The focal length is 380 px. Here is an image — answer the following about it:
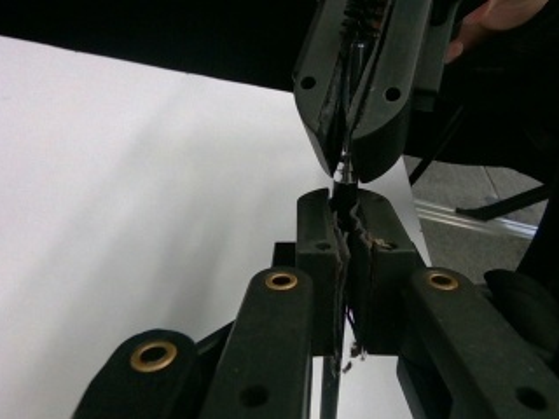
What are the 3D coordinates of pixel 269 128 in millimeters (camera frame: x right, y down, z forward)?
(-9, -84, 393)

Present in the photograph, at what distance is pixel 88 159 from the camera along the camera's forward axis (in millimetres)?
315

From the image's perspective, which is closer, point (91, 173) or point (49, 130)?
point (91, 173)

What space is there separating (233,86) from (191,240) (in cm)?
24.3

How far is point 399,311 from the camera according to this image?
80mm

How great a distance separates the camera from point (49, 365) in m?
0.20

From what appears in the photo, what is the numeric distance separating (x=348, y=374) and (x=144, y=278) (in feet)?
0.45

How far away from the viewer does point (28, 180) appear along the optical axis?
28.8 cm

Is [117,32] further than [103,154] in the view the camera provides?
Yes

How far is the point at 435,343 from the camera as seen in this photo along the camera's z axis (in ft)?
0.20

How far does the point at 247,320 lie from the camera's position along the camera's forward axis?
6.2cm

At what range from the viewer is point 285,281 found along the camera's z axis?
0.243 feet

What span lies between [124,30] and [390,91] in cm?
112.6

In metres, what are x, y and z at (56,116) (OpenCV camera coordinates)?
(-0.199, -0.084, 0.352)

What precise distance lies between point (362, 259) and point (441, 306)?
0.02 meters

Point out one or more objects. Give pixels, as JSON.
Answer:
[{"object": "thin black strip", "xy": [345, 187]}]

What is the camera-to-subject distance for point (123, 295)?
0.756ft

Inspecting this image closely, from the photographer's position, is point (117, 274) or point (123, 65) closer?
point (117, 274)
